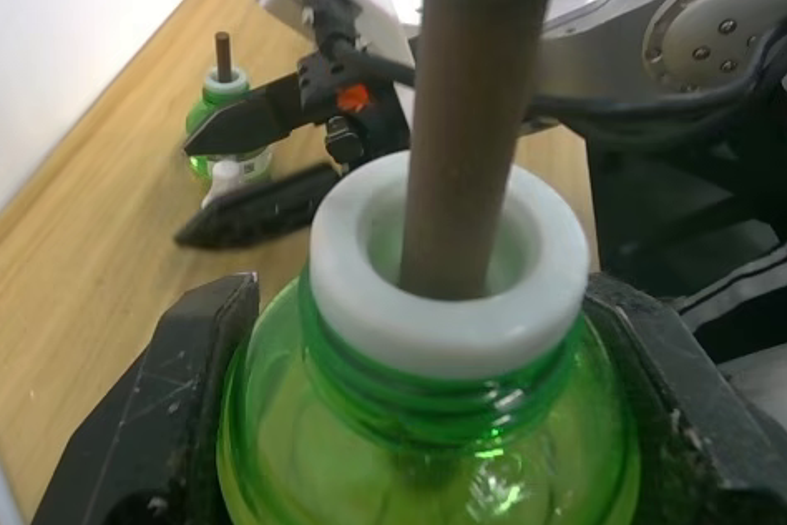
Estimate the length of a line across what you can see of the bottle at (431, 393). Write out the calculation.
True size ≈ 4.1 cm
Edges: (226, 393), (620, 393)
Size in pixels = 620 - 226 = 394 px
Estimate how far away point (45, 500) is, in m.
0.058
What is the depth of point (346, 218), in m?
0.066
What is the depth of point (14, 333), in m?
0.267
